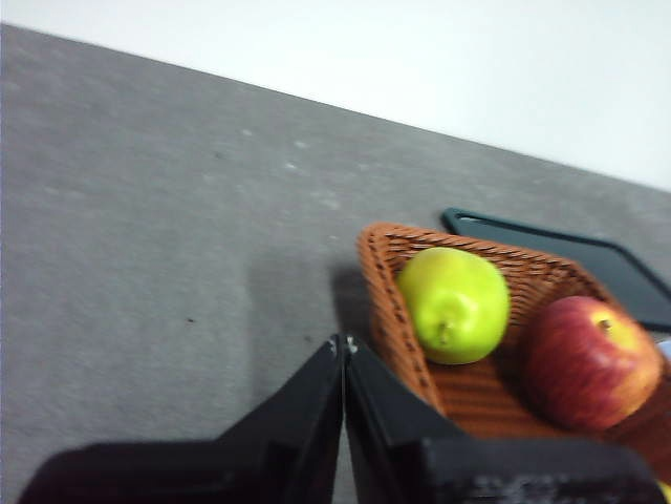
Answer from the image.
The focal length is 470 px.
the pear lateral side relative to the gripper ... right
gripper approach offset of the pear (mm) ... 117
